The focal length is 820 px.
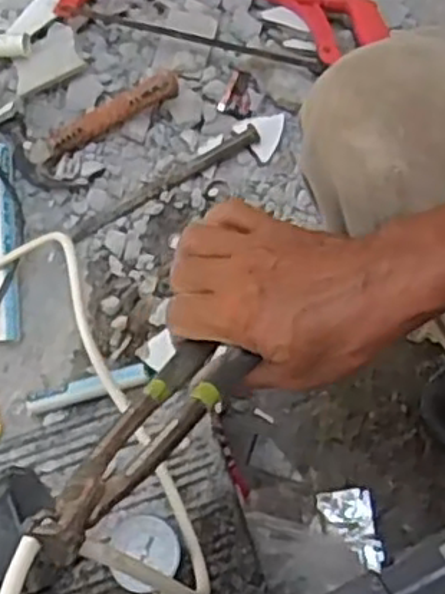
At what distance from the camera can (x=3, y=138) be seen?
0.915 meters

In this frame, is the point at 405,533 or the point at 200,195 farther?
the point at 200,195

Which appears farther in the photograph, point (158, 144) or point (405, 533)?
point (158, 144)

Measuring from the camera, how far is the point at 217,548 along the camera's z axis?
2.320 feet

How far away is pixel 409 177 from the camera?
49.3cm

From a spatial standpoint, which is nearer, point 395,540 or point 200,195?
point 395,540

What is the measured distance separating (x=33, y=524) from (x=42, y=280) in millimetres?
549

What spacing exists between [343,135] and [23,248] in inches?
17.75

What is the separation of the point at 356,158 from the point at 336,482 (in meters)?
0.408

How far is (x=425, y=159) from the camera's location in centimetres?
48.7

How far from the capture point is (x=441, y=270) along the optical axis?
16.56 inches

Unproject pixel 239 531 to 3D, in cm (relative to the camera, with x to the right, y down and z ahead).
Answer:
(1.4, 19.5, 71.4)

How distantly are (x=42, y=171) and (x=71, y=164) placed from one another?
0.033 m

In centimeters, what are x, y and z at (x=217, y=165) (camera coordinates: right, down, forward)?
(-0.6, -14.7, 90.7)

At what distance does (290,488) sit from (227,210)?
39.7 centimetres

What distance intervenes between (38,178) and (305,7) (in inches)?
14.49

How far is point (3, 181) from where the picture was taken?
89.1cm

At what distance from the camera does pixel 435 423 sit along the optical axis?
2.645 feet

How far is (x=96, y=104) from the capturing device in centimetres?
92.1

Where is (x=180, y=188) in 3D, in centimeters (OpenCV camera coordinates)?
(-4.7, -12.1, 90.2)

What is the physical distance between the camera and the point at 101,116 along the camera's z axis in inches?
34.75
